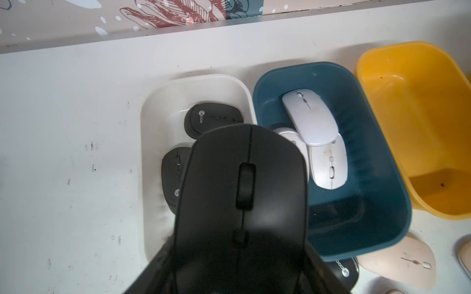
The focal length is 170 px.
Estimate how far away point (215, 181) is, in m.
0.068
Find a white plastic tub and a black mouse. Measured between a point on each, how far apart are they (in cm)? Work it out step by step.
White plastic tub: pixel (167, 104), depth: about 27.3 cm
Black mouse: pixel (208, 115), depth: about 26.7 cm
Offset in the image plane: about 7.1 cm
Depth offset = 27.3 - 26.7 = 0.6 cm
Total distance = sqrt(offset in the image plane^2 + depth offset^2) = sqrt(7.1^2 + 0.6^2) = 7.1 cm
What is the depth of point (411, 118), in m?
0.304
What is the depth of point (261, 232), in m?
0.065
